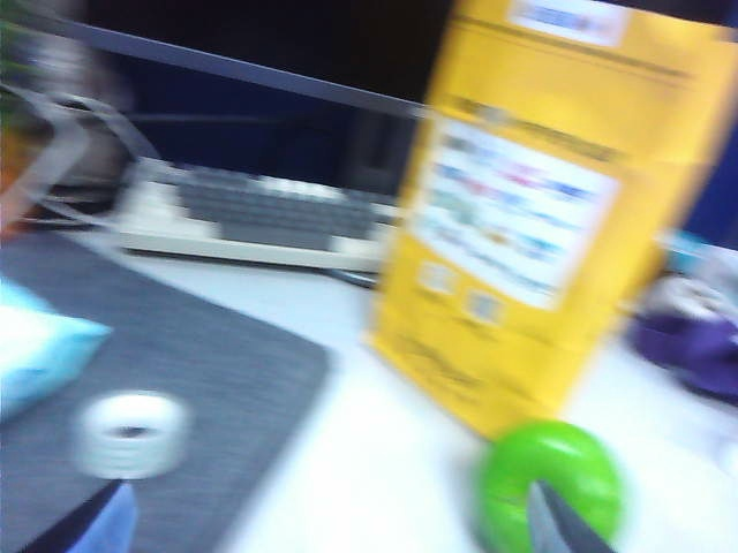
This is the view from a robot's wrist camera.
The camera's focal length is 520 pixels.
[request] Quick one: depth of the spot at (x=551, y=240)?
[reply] It's about 30.9 cm away.
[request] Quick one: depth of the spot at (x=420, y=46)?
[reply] It's about 48.4 cm away.
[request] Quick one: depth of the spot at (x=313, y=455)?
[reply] It's about 32.8 cm away.
